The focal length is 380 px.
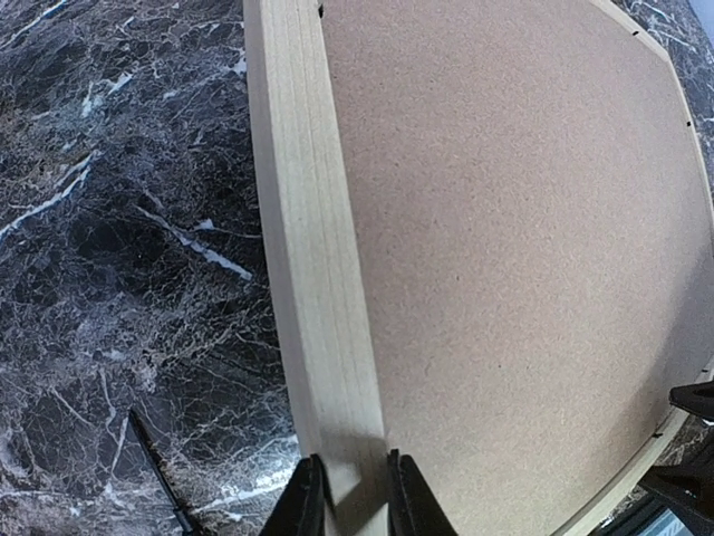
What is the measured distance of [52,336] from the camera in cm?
19.4

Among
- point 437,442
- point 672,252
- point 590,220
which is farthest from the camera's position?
point 672,252

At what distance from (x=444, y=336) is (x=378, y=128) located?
0.09 metres

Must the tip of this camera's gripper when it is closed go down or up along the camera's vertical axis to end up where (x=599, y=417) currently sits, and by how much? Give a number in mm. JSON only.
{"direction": "down", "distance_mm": 29}

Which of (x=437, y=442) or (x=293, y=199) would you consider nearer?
(x=293, y=199)

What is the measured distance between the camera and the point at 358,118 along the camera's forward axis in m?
0.15

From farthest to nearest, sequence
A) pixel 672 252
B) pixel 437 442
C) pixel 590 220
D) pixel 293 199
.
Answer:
1. pixel 672 252
2. pixel 590 220
3. pixel 437 442
4. pixel 293 199

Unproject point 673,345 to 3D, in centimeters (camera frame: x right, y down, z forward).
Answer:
(23.7, 5.5, 20.4)

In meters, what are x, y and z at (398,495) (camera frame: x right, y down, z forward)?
(0.011, 0.049, 0.073)

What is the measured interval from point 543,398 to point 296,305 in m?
0.14

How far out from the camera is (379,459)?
85 millimetres

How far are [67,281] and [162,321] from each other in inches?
2.84

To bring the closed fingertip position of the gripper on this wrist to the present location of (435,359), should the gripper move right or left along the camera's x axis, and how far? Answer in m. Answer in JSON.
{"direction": "right", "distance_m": 0.033}

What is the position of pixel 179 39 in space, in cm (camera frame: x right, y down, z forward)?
(-11.7, -16.0, 21.6)

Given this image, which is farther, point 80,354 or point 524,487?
point 80,354

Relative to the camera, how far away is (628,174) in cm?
19.7

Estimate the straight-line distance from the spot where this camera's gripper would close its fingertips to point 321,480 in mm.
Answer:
15

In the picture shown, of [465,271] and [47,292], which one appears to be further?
[47,292]

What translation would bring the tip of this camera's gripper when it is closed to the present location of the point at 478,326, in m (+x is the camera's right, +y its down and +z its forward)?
(0.053, -0.030, 0.061)

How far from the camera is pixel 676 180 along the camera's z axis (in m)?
0.22

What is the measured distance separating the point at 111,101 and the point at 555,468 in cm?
34.6

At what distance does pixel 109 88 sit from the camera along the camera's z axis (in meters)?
0.21

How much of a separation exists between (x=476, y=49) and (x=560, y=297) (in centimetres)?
13.5

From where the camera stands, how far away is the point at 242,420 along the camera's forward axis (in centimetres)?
21.3

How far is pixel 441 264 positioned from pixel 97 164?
21.6 centimetres

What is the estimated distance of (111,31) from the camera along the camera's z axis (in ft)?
0.68

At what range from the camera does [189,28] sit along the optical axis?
217 mm
